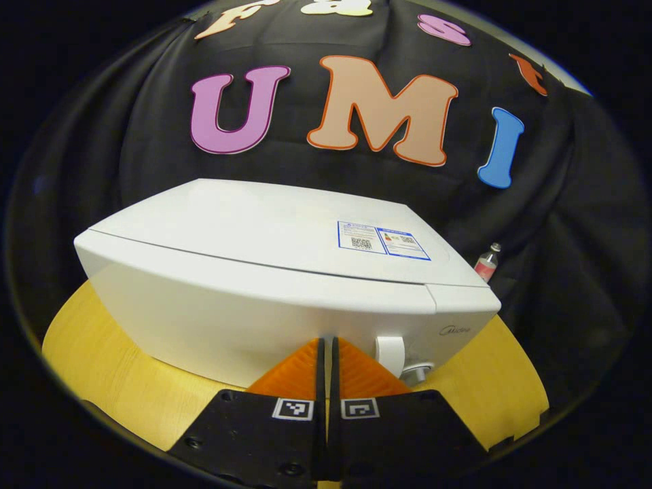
the door handle near (390, 354) camera range - 4.9 inches.
greater camera distance (the bottle near (487, 264), point (273, 284)) - The bottle near (487, 264).
distance from camera to the white microwave near (274, 285) - 4.7 inches.
more distant: point (181, 286) or point (433, 263) - Point (433, 263).
sensor-to-point (465, 356) distance - 12.1 inches.
